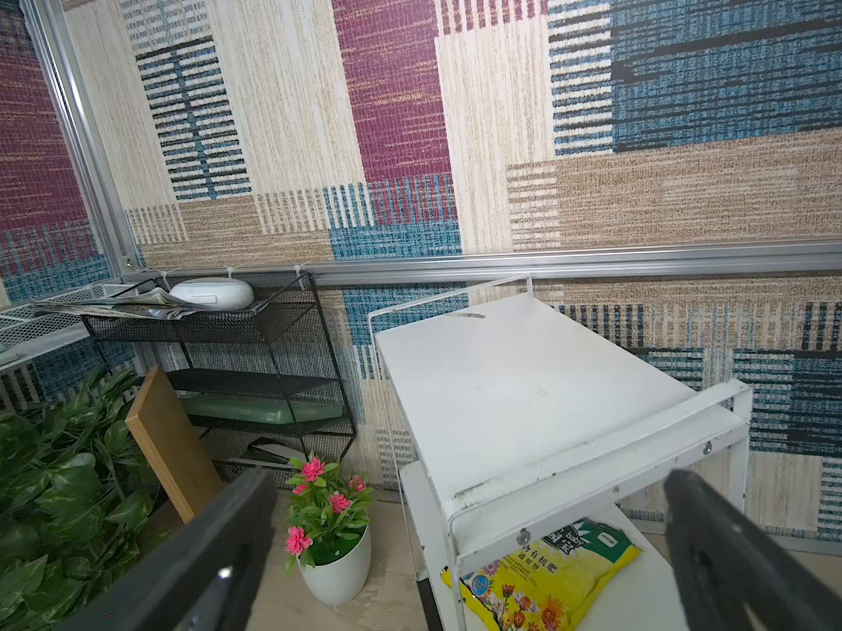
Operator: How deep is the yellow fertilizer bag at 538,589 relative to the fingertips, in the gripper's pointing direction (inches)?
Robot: ~5.1in
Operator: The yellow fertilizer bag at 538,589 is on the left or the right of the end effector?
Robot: right
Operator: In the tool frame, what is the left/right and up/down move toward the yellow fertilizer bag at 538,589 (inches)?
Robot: 2.2in right; 11.4in down
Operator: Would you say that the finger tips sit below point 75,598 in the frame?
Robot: no
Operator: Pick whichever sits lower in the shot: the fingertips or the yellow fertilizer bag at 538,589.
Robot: the yellow fertilizer bag at 538,589
